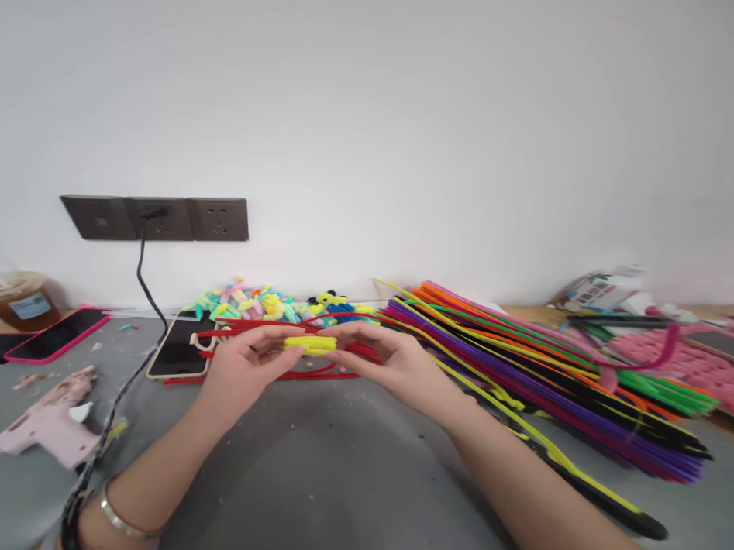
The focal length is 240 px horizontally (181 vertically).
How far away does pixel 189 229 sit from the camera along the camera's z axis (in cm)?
29.6

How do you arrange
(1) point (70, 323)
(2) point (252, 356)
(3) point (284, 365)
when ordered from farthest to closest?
1. (1) point (70, 323)
2. (2) point (252, 356)
3. (3) point (284, 365)

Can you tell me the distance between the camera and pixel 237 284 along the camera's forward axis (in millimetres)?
379

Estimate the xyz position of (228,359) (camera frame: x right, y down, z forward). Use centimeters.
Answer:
(-12.0, 10.3, 18.9)

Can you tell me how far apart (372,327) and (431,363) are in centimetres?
5.9

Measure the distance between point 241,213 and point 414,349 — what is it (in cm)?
30.5

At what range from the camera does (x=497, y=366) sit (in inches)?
14.49

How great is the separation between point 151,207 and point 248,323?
0.273 metres

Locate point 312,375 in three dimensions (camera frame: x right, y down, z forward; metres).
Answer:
(-0.069, 0.174, 0.311)

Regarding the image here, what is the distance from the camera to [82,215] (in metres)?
0.219

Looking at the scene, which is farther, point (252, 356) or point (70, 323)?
point (70, 323)

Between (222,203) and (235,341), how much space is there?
0.249 m

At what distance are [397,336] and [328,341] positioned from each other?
0.064m

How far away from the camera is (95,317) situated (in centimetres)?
34.1

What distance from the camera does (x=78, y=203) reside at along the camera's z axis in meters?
0.211

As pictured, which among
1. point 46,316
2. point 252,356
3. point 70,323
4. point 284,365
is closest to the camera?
point 284,365

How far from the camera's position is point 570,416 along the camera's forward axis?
0.336 meters

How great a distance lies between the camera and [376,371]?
22.5 centimetres

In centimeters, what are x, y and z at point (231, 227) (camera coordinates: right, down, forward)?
(-19.4, -9.6, 31.7)

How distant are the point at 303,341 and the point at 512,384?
0.848 ft

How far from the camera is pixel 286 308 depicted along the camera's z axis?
0.376 m
